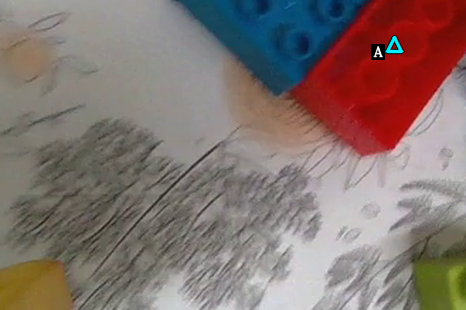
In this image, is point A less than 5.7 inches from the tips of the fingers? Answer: Yes.
